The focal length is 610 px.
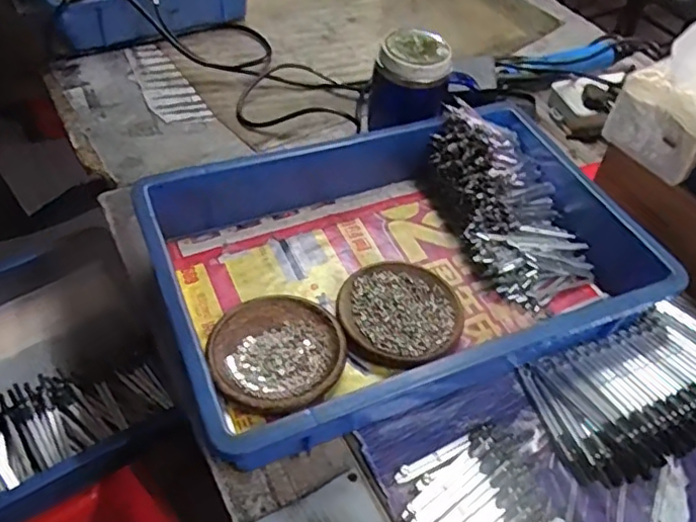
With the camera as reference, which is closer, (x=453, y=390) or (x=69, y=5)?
(x=453, y=390)

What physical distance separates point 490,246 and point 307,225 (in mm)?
189

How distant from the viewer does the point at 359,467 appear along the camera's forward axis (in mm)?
474

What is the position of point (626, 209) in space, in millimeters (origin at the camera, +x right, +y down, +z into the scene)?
(288, -53, 627)

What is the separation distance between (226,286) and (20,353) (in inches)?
11.50

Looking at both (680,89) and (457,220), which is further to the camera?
(457,220)

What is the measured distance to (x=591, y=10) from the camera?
2.154 m

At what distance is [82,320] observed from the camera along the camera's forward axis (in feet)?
2.392

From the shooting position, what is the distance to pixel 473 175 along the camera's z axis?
62.1 centimetres

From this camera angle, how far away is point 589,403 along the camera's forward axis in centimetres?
51.3

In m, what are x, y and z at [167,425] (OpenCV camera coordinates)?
(-0.177, 0.161, 0.593)

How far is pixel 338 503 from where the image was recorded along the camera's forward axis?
45.2cm

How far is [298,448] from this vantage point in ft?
1.520

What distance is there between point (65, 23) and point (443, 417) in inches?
25.56

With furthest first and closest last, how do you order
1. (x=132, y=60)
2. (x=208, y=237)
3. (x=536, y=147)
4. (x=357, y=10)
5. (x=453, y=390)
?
(x=357, y=10)
(x=132, y=60)
(x=536, y=147)
(x=208, y=237)
(x=453, y=390)

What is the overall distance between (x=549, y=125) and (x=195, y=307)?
51.6cm

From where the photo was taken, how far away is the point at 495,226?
1.985 feet

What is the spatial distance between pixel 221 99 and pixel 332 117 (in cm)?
14.4

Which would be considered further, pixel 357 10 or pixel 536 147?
pixel 357 10

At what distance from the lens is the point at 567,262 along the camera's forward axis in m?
0.614

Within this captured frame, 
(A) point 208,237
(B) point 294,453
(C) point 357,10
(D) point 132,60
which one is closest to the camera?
(B) point 294,453

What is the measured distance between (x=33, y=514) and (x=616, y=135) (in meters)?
0.671

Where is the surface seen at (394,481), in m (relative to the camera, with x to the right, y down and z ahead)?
(0.036, 0.171, 0.469)
